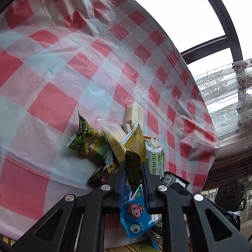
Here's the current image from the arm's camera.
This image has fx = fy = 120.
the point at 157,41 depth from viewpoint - 36.3 cm
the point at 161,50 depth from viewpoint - 38.4 cm
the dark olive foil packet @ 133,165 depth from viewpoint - 10.1 cm
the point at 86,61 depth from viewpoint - 20.6 cm
